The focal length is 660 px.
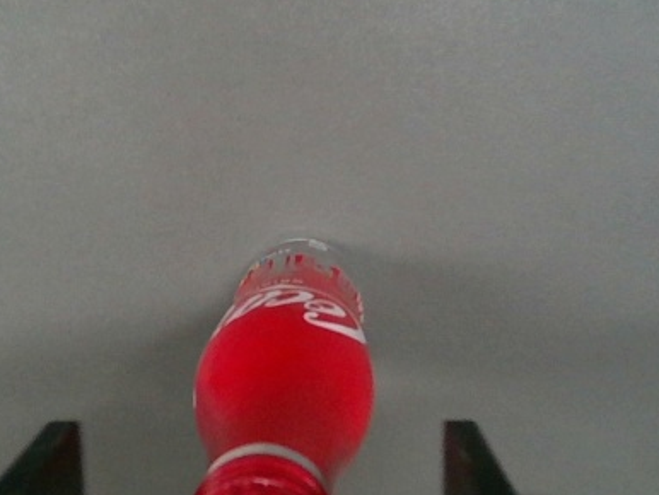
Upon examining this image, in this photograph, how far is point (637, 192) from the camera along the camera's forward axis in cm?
28.7

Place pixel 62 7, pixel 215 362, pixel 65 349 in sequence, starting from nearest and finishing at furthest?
1. pixel 215 362
2. pixel 62 7
3. pixel 65 349

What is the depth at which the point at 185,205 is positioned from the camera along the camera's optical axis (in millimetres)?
283

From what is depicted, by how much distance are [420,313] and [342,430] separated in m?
0.139

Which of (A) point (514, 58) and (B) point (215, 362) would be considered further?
(A) point (514, 58)

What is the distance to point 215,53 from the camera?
0.892 feet

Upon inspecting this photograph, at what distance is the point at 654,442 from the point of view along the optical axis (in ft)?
1.010

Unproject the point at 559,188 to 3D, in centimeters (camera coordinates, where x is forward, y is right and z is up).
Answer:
(28.6, 9.8, 2.6)

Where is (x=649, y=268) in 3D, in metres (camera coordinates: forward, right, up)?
(0.293, 0.139, -0.009)

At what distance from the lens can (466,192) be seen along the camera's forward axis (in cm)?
28.5

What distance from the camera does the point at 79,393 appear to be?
297 mm

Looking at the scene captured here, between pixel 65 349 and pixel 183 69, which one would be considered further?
pixel 65 349

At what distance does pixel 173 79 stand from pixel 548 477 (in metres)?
0.244

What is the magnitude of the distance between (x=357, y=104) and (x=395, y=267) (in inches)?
2.84

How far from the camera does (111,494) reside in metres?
0.306

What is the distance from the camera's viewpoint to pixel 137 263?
0.287 m

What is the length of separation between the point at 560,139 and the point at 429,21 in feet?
0.246

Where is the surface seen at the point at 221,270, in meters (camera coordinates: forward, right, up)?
(0.288, -0.048, -0.010)

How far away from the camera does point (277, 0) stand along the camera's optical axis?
268 mm

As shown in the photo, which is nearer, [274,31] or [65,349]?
[274,31]

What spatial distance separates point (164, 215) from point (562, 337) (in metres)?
0.183

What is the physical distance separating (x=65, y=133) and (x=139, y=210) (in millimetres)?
46

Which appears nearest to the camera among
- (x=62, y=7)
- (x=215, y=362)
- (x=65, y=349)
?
(x=215, y=362)
